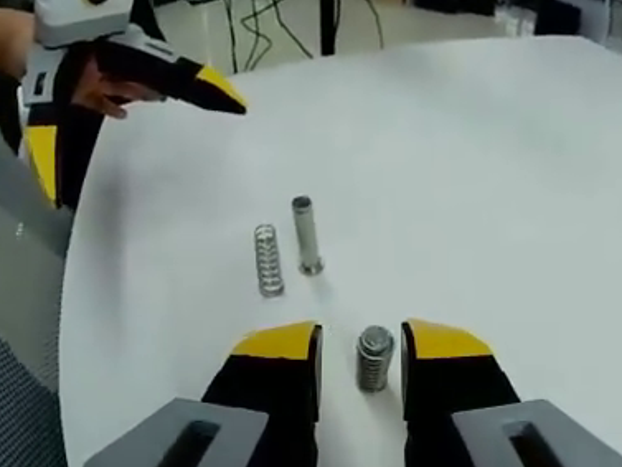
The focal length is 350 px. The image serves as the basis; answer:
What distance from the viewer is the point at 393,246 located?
9.56 inches

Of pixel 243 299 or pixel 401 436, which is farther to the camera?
pixel 243 299

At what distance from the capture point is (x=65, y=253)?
0.267m

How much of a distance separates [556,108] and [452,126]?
7.54 inches

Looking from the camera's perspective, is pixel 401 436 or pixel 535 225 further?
pixel 535 225

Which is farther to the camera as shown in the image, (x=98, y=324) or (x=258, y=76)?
(x=258, y=76)

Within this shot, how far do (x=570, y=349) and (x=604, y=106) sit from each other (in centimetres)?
45.7

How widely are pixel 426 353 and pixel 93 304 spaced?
0.769ft

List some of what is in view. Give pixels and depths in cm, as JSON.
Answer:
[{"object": "sprung pin", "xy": [376, 358], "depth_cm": 14.0}]

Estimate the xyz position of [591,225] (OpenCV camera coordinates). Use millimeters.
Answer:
(236, 4, 228)

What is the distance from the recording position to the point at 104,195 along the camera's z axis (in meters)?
0.309

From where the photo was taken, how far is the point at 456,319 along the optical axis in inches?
7.75

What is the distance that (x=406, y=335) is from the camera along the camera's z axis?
9.9 centimetres

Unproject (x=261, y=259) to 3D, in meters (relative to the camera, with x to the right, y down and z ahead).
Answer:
(-0.034, 0.018, 0.236)

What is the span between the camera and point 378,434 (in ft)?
0.511

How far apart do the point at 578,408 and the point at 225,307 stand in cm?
22.4

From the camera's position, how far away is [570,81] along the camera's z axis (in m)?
0.443

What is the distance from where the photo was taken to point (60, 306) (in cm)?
23.3
